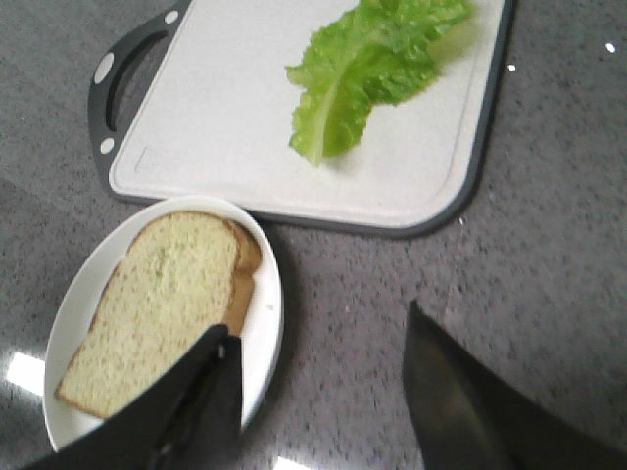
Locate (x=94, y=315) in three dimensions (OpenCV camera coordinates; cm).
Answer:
(-14.6, 6.3, 33.0)

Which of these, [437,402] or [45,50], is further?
[45,50]

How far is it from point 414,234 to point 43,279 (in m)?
0.32

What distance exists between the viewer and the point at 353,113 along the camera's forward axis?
1.077 ft

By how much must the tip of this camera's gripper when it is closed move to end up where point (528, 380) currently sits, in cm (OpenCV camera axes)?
(10.0, 4.2, 11.3)

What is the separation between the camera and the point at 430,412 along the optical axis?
0.287ft

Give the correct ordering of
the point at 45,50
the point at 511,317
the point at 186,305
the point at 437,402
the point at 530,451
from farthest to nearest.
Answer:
the point at 45,50
the point at 186,305
the point at 511,317
the point at 437,402
the point at 530,451

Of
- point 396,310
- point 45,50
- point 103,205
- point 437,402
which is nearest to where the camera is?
point 437,402

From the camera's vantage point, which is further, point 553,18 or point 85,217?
point 85,217

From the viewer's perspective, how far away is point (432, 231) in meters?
0.28

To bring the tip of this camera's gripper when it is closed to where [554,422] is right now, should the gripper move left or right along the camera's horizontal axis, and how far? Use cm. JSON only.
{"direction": "right", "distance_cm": 3.2}

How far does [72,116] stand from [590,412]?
50.8 cm

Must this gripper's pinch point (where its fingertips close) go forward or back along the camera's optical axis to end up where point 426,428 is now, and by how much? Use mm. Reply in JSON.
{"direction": "back", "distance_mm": 25}

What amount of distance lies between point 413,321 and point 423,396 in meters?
0.02

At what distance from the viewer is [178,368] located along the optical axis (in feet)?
0.30

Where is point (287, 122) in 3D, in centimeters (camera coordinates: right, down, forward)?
(-1.7, -7.6, 36.5)

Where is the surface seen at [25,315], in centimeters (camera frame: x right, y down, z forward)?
(-23.3, 7.5, 39.8)

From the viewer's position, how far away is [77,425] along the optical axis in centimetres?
31.4

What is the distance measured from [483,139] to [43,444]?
35.3 cm

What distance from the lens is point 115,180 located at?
417 mm

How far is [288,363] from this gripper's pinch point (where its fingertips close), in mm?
174

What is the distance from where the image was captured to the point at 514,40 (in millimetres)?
318

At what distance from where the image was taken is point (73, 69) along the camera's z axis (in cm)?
54.7

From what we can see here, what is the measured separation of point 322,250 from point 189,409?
0.758 feet

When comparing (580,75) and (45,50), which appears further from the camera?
(45,50)

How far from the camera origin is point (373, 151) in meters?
0.32

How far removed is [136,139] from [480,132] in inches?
11.53
